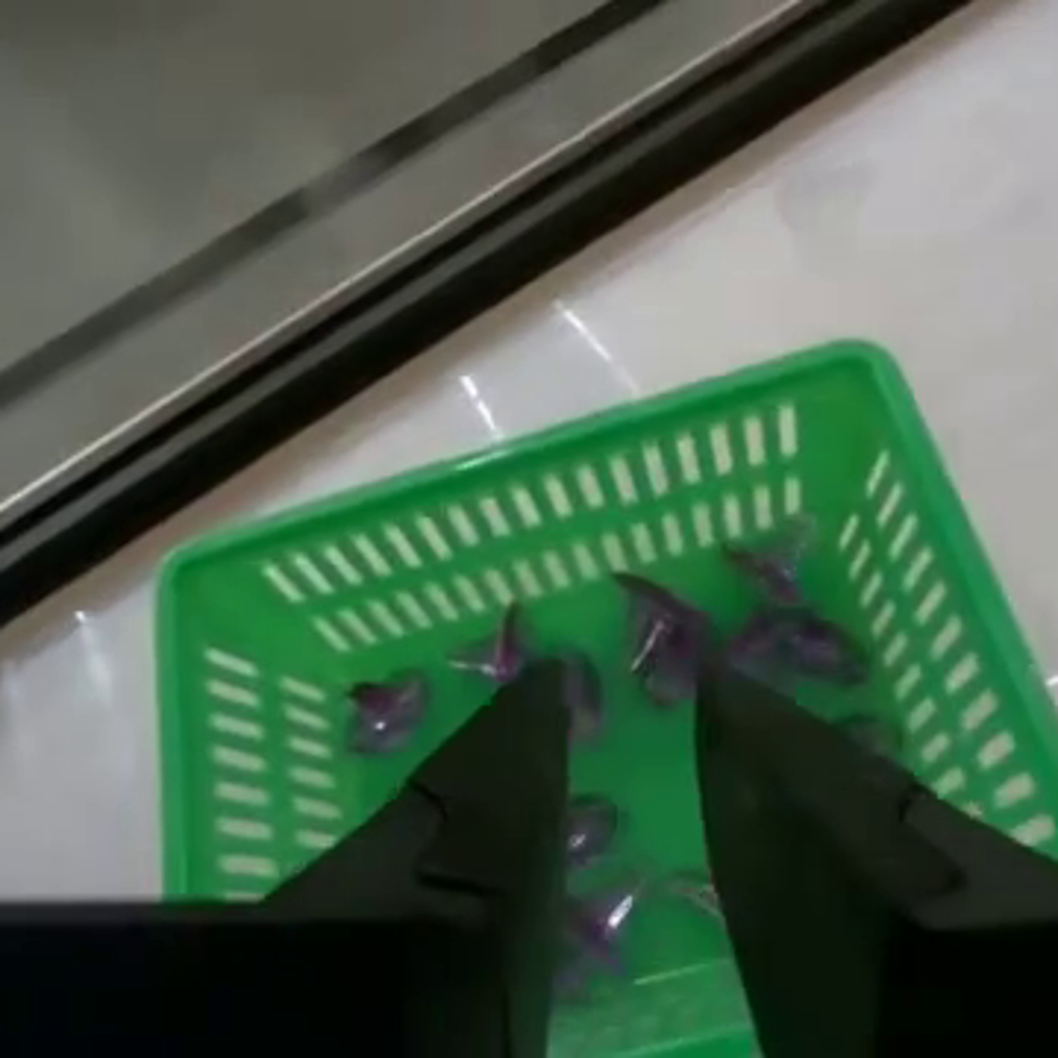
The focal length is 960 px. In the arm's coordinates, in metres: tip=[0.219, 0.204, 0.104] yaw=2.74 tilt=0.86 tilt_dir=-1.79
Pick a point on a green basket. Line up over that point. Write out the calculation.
Green basket: at (333, 598)
Spot straight below the gripper: (704, 859)
Offset right in the picture ≈ -0.075 m
Offset up in the picture ≈ 0.053 m
Picture right, in the arm's axes = (cos(yaw), sin(yaw)) = (cos(2.74), sin(2.74)) = (-0.920, 0.391)
Picture up, in the arm's axes = (-sin(yaw), cos(yaw)) = (-0.391, -0.920)
Move = offset right * picture right + offset up * picture up = -0.075 * (-0.920, 0.391) + 0.053 * (-0.391, -0.920) = (0.048, -0.078) m
Goal = tip + move = (0.219, 0.204) + (0.048, -0.078) = (0.267, 0.126) m
Length of the move = sqrt(0.048^2 + (-0.078)^2) = 0.092 m
Lined up before the move (within 0.02 m)? 0.092 >= 0.02, so no
